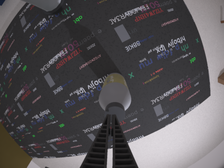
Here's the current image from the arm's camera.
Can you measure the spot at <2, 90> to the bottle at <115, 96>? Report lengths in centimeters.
62.6
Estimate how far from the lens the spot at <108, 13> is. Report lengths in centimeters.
23.1
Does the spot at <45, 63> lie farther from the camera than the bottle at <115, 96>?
Yes
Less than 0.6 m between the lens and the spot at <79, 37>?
Yes
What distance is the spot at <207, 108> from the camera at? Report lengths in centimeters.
131.8
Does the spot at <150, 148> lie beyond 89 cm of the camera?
Yes
